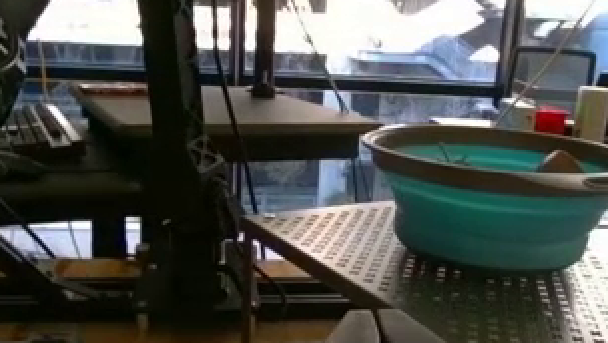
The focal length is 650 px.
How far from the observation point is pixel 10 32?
0.41 metres

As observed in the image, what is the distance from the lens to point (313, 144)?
1.08 metres

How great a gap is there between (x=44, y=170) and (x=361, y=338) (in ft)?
3.08

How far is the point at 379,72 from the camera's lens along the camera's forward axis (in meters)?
3.46

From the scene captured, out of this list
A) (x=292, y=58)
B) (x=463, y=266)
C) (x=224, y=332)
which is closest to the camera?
(x=463, y=266)

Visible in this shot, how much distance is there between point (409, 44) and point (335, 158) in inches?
97.57

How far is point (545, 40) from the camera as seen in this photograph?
349.0cm

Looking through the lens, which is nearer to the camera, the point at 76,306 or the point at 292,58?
the point at 76,306

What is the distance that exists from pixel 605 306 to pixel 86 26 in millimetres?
3151

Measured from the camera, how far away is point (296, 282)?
71.9 centimetres

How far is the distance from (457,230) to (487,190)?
0.134 feet

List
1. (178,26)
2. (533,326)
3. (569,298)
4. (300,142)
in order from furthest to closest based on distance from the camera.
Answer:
(300,142) > (178,26) > (569,298) > (533,326)

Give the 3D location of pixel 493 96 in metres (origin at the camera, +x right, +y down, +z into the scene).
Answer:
(1.036, -0.404, 3.528)

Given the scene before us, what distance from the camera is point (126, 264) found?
788mm

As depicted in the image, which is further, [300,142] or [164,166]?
[300,142]

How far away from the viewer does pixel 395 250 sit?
0.47m

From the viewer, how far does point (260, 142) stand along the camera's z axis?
105.2 cm

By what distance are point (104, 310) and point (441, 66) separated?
3.06 m

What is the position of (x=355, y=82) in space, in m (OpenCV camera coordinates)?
(0.278, -0.464, 3.451)

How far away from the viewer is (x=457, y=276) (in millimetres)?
428

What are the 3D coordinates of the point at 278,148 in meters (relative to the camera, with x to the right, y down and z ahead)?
(-0.041, -0.036, 1.064)

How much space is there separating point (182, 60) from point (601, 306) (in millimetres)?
398

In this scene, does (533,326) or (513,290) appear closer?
(533,326)
